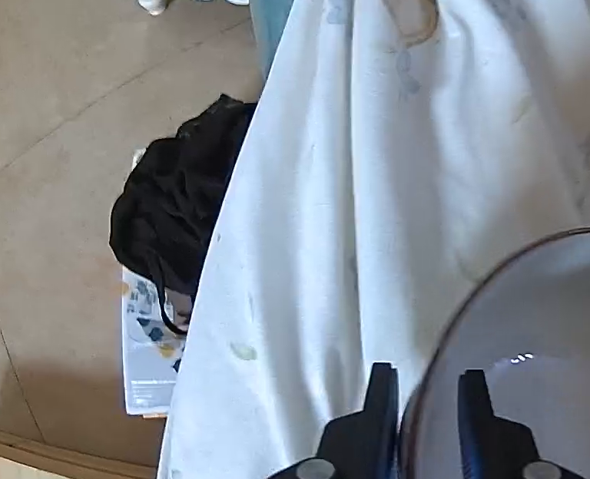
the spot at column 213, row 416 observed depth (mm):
147
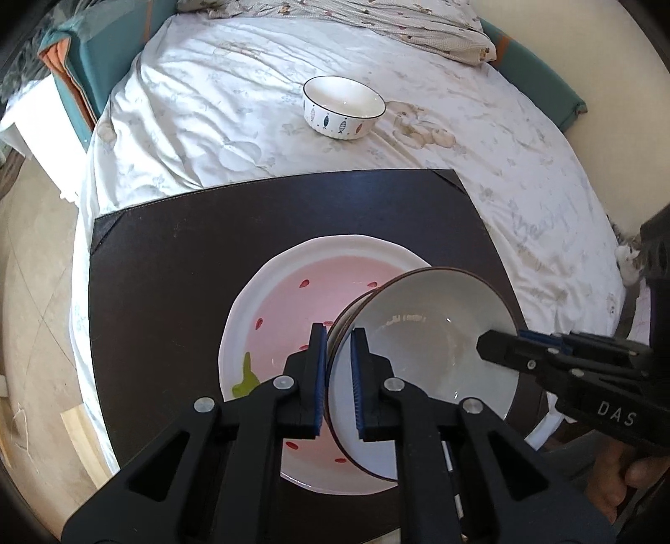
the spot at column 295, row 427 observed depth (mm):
66
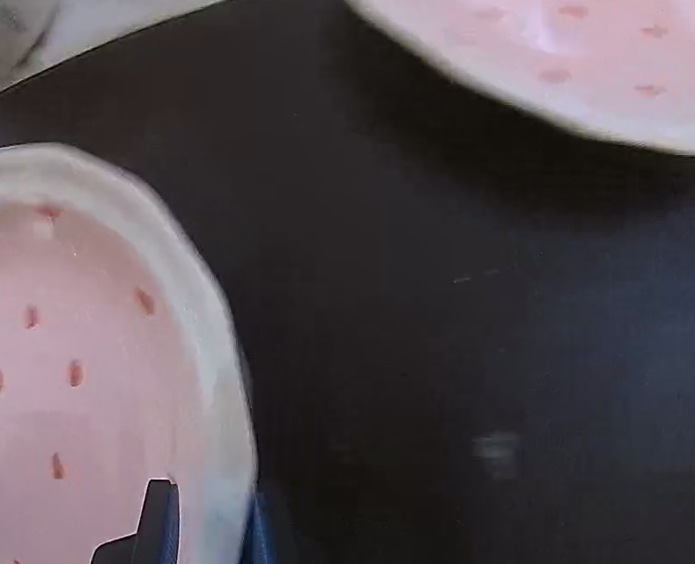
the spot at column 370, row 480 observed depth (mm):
156
